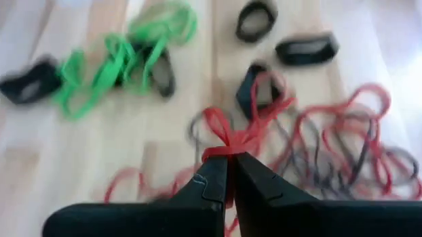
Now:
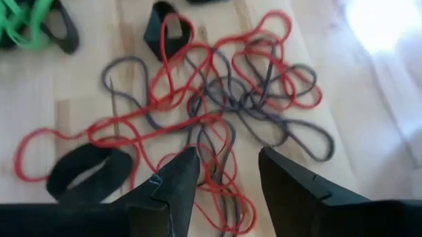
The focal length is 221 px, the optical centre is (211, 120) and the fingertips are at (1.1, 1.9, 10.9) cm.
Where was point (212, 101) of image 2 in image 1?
[296, 171]
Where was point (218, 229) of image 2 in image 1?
out of view
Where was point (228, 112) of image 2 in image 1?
[311, 187]
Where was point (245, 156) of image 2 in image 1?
out of view
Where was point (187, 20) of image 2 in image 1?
[279, 84]
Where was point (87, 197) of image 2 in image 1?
out of view
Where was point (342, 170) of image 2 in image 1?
out of view
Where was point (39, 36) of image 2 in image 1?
[146, 82]
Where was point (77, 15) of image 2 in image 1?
[176, 64]
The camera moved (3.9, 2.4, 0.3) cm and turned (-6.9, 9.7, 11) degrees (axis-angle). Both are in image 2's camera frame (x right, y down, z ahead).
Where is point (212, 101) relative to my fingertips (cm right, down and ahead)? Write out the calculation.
Same point in image 1: (296, 171)
Lens distortion: small
Without the rotation = (296, 171) rotated by (6.9, -9.7, -11) degrees = (260, 129)
Shift in x = 260 - 212 = 48 px
Pixels from centre = 260 - 211 = 49 px
Depth = (focal length × move right - pixels from centre × move ahead) / shift = (221 × 3.9 - 49 × 0.3) / 48 = (861.9 - 14.7) / 48 = 847.2 / 48 = 17.7 cm
Right of the camera = (x - centre x) × depth / focal length = (212 - 211) × 17.7 / 221 = 0.1 cm
Down from the camera = (y - centre y) × depth / focal length = (101 - 120) × 17.7 / 221 = -1.5 cm
From the fingertips = (right, down, depth) - fingertips = (0.1, -1.5, 17.7) - (1.1, 1.9, 10.9) = (-1.0, -3.4, 6.8) cm
Would the fingertips close on that exact spot? no
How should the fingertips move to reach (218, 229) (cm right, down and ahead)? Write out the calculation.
Same point in image 1: out of view, so can't triangulate
Depth ≈ 15.2 cm
Right of the camera = (x - centre x) × depth / focal length = (218 - 211) × 15.2 / 221 = 0.5 cm
Down from the camera = (y - centre y) × depth / focal length = (229 - 120) × 15.2 / 221 = 7.5 cm
From the fingertips = (right, down, depth) - fingertips = (0.5, 7.5, 15.2) - (1.1, 1.9, 10.9) = (-0.6, 5.6, 4.3) cm
Would the fingertips close on that exact spot? no
